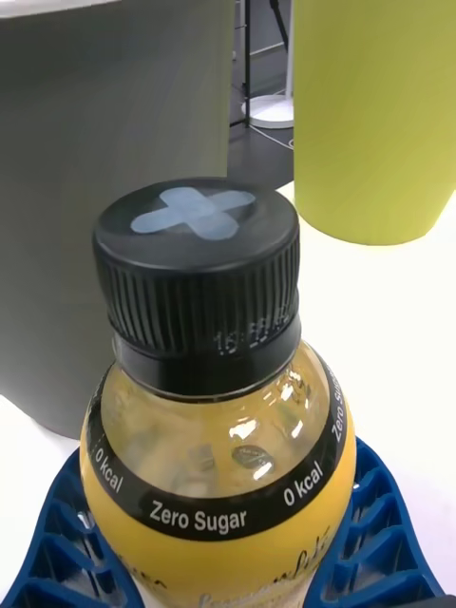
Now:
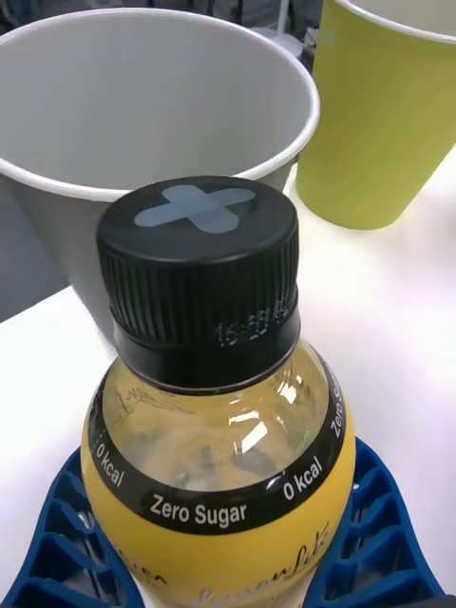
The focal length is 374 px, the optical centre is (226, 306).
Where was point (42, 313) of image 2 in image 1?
out of view
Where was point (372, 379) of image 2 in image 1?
[424, 455]
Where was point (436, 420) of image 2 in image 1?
out of view
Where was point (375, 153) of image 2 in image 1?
[386, 131]
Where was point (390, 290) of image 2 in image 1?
[434, 317]
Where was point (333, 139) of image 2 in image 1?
[328, 124]
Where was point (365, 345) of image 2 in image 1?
[405, 399]
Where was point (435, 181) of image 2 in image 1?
out of view
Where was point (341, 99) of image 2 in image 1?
[329, 64]
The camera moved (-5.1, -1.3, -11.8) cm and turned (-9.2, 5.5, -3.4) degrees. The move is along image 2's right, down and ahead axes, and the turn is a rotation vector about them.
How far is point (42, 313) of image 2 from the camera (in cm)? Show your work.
Match in image 1: out of view, so can't triangulate
Depth by eye: about 39.0 cm
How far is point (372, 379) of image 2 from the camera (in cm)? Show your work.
Match in image 1: (424, 455)
Lens distortion: small
With the camera's turn undone = (424, 455) rotated by (9.2, -5.5, 3.4) degrees = (365, 394)
Parallax in y = 394 - 379 = 15 px
Pixels from centre = 394 - 306 = 88 px
Depth = (focal length * move down - pixels from centre * move ahead) / parallax = (374 * (-1.3) - 88 * (-11.8)) / 15 = (-486.2 - (-1038.4)) / 15 = 552.2 / 15 = 36.8 cm
